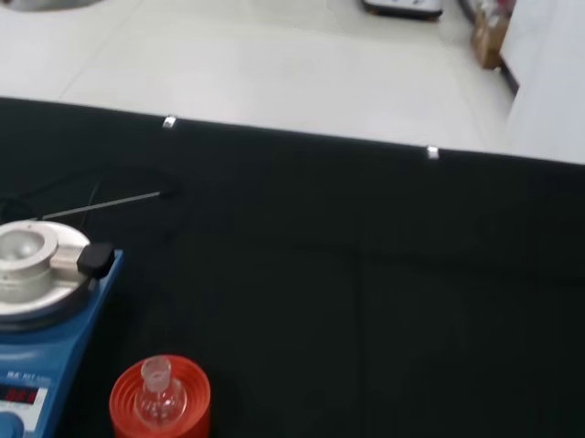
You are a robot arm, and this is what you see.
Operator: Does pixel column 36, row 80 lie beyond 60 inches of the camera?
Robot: Yes
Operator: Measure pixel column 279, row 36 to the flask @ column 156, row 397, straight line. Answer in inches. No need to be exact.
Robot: 118 inches
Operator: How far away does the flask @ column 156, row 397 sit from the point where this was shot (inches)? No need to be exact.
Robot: 21 inches
